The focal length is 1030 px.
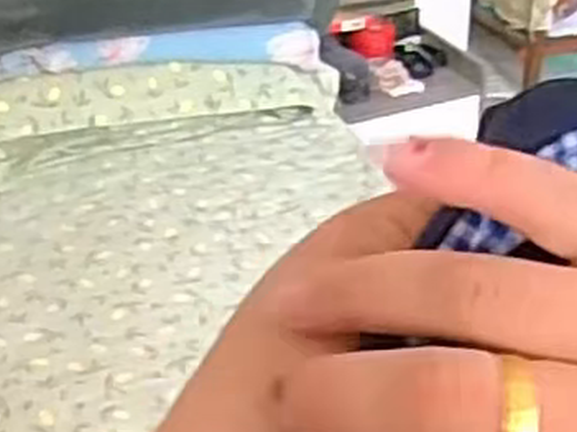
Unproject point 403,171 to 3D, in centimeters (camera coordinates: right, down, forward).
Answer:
(2.3, -0.9, 21.9)

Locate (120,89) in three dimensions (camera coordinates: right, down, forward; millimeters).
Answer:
(-297, -224, 1794)

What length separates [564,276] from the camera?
0.217 meters

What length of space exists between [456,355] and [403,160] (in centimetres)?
4.2

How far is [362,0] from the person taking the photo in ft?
7.745

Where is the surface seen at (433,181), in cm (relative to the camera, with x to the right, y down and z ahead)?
(2.9, -0.7, 21.9)

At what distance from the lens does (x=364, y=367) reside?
212 mm

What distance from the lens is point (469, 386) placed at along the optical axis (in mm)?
200

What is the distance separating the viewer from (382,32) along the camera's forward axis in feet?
7.318

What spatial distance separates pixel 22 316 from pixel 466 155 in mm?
1289

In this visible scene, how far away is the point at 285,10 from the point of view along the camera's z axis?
72.46 inches

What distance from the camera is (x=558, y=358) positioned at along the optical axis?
209 millimetres

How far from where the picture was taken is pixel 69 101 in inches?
69.25

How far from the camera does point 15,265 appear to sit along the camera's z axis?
5.082 feet
